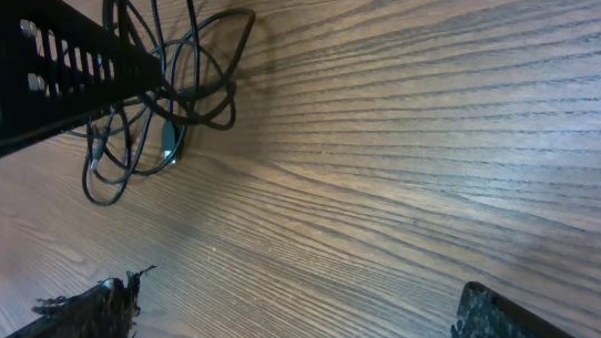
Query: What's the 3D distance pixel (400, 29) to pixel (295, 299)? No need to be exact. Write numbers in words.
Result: Twenty centimetres
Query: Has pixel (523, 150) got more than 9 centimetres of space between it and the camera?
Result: Yes
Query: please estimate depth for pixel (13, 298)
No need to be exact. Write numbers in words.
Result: Sixty-two centimetres
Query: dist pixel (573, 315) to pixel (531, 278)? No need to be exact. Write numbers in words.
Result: Two centimetres
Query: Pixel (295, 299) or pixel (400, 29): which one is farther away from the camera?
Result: Pixel (295, 299)
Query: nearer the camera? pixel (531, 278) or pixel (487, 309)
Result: Pixel (487, 309)
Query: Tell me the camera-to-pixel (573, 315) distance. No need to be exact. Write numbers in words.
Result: Seventeen centimetres
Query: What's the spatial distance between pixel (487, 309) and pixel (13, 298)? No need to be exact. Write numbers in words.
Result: Seventy-eight centimetres
